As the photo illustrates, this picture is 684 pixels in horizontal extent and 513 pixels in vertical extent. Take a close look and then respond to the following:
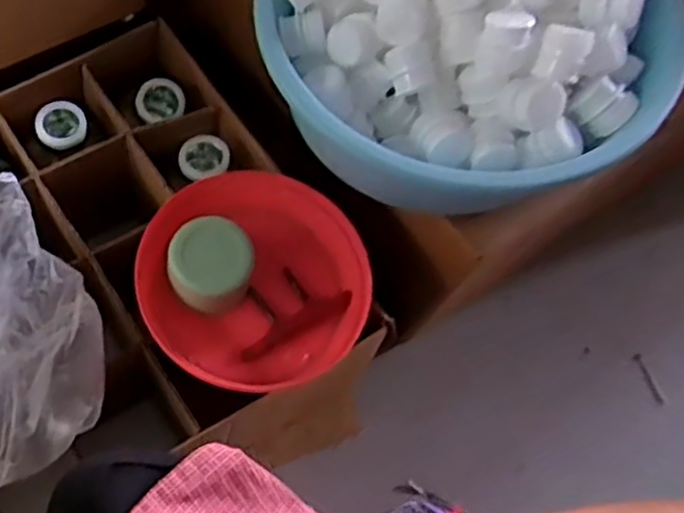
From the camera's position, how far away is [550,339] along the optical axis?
3.862ft

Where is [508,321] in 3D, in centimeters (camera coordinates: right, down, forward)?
(24.8, 10.7, 118.9)

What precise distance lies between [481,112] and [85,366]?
44.8 cm

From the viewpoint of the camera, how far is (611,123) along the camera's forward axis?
763mm

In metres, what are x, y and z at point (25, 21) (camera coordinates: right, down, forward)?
(-0.378, -0.281, 0.829)

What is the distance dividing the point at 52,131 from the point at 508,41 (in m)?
0.496

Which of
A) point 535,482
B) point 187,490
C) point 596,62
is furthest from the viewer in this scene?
point 535,482

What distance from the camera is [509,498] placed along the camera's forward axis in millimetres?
947

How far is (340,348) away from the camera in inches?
29.64

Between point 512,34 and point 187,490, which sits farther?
point 512,34

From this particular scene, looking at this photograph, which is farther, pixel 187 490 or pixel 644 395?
pixel 644 395

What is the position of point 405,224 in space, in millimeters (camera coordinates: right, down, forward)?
(67, -34, 868)

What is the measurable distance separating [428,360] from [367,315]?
215 millimetres

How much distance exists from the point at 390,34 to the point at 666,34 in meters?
0.289

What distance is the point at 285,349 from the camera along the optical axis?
0.746 meters

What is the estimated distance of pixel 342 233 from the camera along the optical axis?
80.1cm

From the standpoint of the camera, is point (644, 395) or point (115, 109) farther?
point (644, 395)

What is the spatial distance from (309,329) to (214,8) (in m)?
0.464

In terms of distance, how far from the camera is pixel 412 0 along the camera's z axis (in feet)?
2.269

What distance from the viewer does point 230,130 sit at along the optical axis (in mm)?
874

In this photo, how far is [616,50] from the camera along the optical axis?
30.24 inches

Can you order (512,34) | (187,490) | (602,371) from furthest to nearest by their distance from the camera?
(602,371)
(512,34)
(187,490)

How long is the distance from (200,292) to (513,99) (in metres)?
0.342
